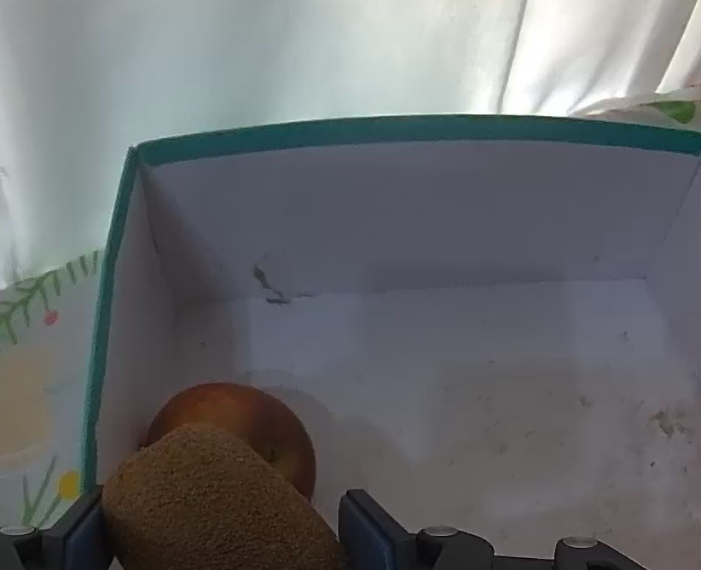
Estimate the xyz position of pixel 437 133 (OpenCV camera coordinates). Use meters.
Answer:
(0.038, -0.065, 0.268)

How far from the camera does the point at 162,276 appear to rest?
0.300 meters

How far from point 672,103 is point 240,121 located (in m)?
0.378

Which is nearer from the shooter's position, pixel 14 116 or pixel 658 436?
pixel 14 116

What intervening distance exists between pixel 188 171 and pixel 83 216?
0.318ft

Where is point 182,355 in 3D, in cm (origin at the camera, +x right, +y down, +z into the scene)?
(-8.2, 3.4, 30.5)

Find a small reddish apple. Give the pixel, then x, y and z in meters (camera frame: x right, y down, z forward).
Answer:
(274, 421), at (-0.028, 0.050, 0.232)

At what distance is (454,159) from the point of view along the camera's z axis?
278 mm

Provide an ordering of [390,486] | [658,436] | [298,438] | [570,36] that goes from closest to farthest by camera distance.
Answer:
[298,438], [390,486], [658,436], [570,36]

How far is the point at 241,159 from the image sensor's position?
26.0 cm

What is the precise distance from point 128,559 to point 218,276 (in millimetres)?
210

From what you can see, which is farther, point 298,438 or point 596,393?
point 596,393

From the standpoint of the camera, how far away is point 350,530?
0.409 ft

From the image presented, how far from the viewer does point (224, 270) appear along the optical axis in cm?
31.0

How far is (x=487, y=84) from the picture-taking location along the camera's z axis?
0.402 m

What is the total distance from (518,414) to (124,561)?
0.221 metres

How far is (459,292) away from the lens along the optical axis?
0.342 meters

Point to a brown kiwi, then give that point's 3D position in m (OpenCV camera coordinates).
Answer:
[232,552], at (-0.021, 0.051, 0.112)

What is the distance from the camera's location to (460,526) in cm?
25.7
